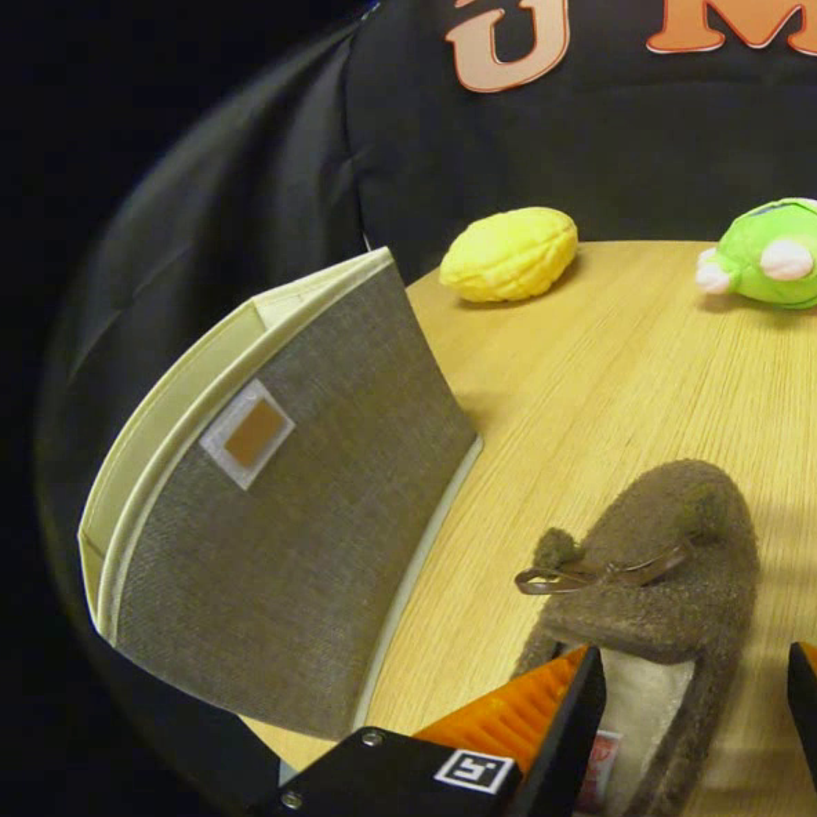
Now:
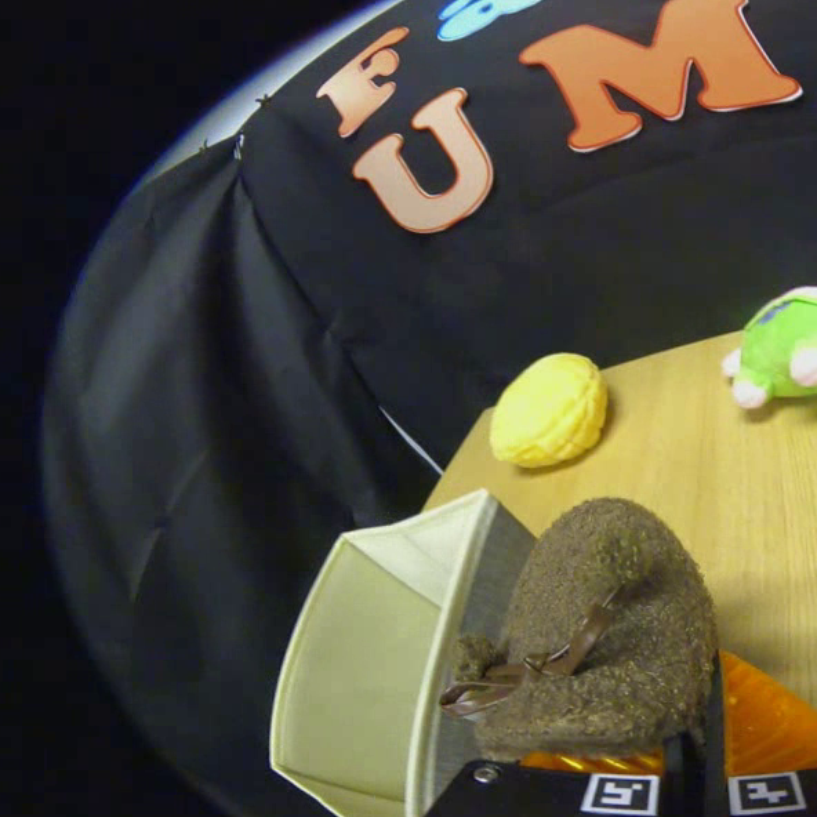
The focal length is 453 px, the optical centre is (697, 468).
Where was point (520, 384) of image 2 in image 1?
[492, 219]
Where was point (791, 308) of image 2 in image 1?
[788, 209]
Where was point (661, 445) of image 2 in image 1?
[606, 306]
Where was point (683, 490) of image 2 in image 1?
[603, 357]
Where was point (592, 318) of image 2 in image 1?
[595, 197]
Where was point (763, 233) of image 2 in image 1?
[799, 164]
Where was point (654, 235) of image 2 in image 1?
[692, 135]
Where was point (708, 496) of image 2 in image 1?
[625, 367]
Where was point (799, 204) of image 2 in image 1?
out of view
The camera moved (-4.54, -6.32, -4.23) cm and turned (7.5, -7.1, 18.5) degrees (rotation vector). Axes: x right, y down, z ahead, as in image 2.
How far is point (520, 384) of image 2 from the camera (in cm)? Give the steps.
Same point in image 1: (492, 219)
Lens distortion: too large to triangulate
Estimated depth ≈ 52.9 cm
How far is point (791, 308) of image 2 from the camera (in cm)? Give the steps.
Same point in image 1: (788, 209)
Lens distortion: too large to triangulate
Estimated depth ≈ 40.6 cm
